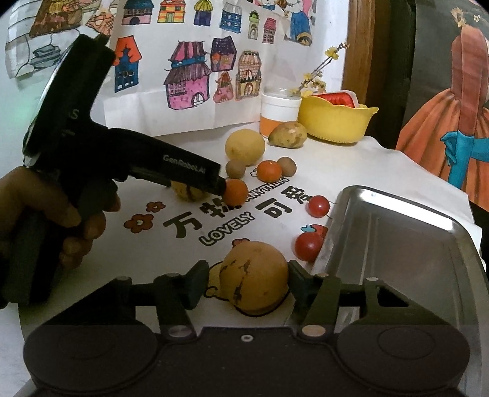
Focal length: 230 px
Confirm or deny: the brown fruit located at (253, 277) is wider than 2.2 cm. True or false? true
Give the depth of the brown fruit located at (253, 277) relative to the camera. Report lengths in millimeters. 119 mm
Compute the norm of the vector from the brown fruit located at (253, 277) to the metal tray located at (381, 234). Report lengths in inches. 6.9 in
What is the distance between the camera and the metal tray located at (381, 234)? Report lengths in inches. 8.7 in
